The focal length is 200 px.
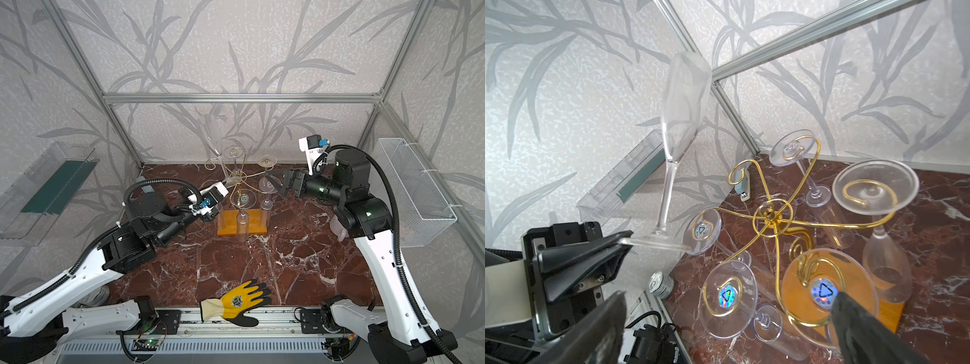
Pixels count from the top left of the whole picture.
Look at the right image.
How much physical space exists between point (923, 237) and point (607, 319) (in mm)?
583

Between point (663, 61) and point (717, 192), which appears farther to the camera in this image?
point (717, 192)

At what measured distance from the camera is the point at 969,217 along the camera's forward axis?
409 mm

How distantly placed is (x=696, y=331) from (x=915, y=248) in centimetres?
58.5

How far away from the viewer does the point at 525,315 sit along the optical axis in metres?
0.174

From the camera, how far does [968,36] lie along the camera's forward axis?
1.138 ft

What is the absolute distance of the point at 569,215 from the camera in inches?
26.00

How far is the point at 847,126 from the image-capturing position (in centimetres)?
61.9

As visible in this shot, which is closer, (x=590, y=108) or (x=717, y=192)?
(x=590, y=108)

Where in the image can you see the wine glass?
[683,104]

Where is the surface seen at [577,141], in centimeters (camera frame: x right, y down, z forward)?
(-47.0, -11.9, 64.2)

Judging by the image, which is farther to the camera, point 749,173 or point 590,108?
point 749,173

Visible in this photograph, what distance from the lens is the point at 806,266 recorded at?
188 mm

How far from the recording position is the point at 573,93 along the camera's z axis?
24.28 inches

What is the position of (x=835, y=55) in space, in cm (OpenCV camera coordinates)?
(26.1, -28.7, 49.5)

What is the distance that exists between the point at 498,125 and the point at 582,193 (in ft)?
0.840

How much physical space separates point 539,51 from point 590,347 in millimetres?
784

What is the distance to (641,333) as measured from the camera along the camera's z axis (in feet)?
1.692
